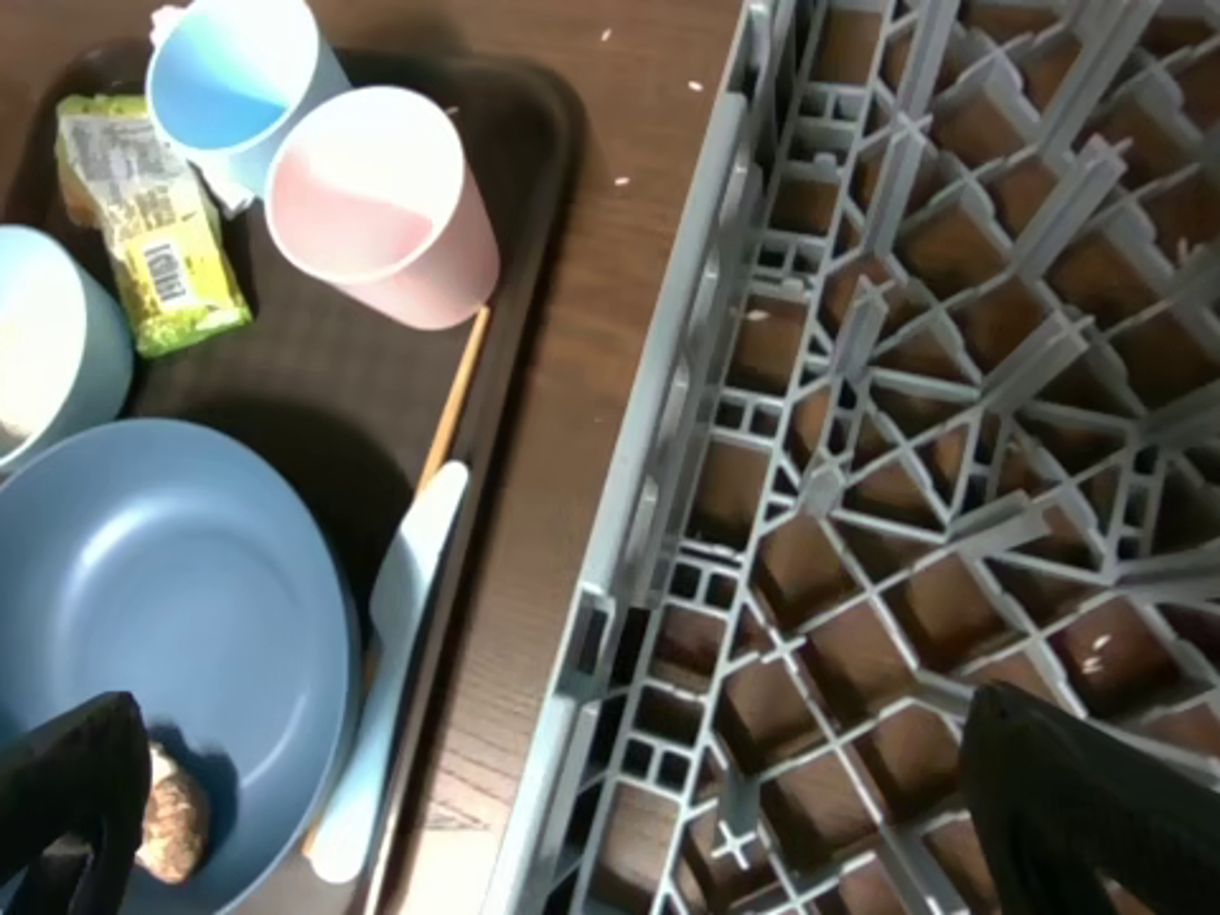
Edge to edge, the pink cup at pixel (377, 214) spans 90 millimeters.
